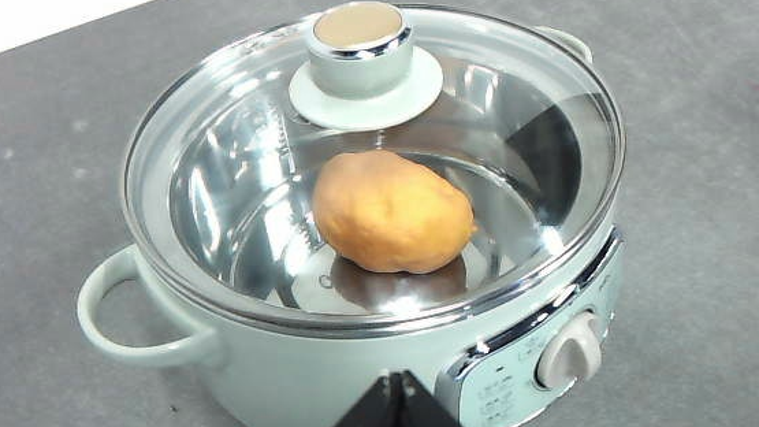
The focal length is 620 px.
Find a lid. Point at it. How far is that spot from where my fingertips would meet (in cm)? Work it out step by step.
Where the fingertips would meet: pixel (397, 392), depth ≈ 13.3 cm
Lid: pixel (498, 108), depth ≈ 35.0 cm
Forward = object depth - fingertip depth = 35.0 - 13.3 = 21.7 cm
Right of the fingertips ≈ 5.7 cm
Down from the fingertips ≈ -11.6 cm
Straight-line distance = √(forward² + right² + down²) = √(21.7² + 5.7² + (-11.6)²) = 25.3 cm
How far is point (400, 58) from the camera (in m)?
0.252
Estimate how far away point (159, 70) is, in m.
0.617
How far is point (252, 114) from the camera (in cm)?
35.4
